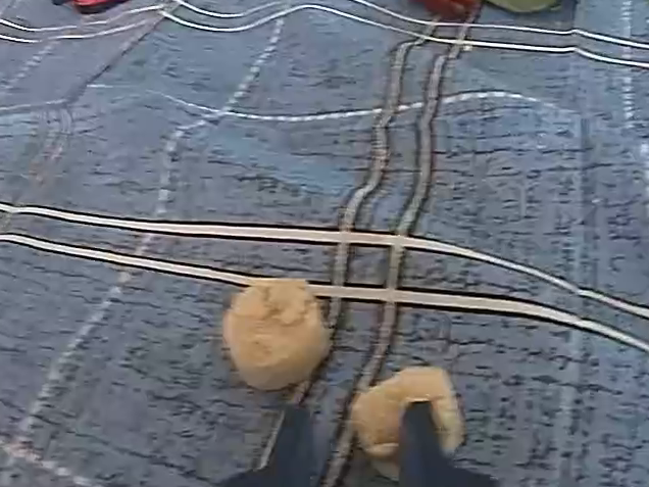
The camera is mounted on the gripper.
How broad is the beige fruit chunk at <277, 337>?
2.4 centimetres.

